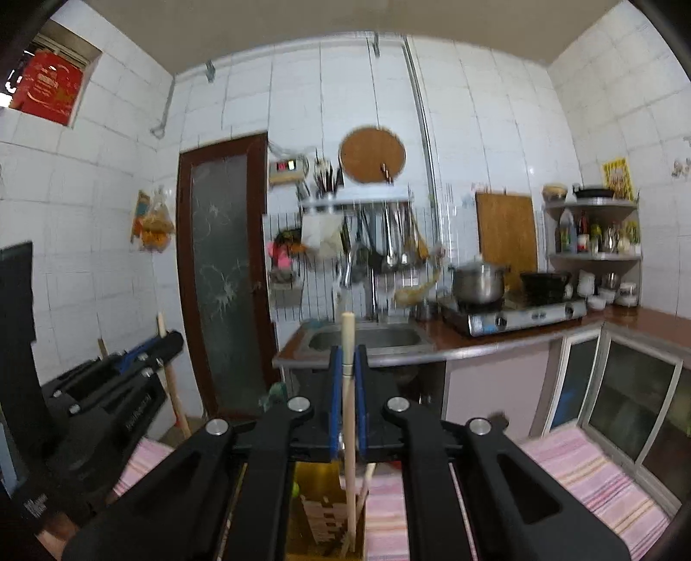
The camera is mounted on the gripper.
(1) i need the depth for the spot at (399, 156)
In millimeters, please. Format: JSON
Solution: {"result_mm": 1352}
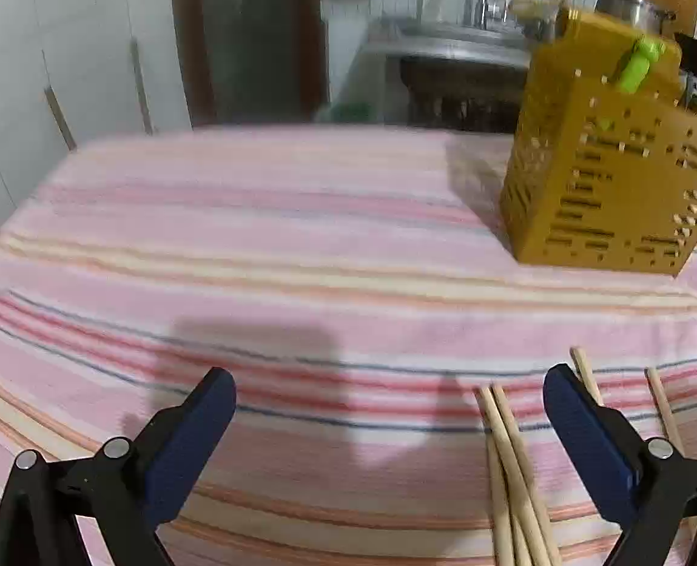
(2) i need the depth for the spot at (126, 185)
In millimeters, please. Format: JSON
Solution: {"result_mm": 303}
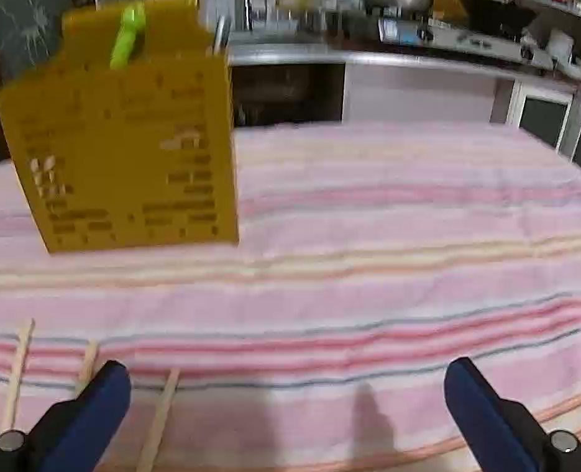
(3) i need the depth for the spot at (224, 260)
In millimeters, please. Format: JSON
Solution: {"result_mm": 245}
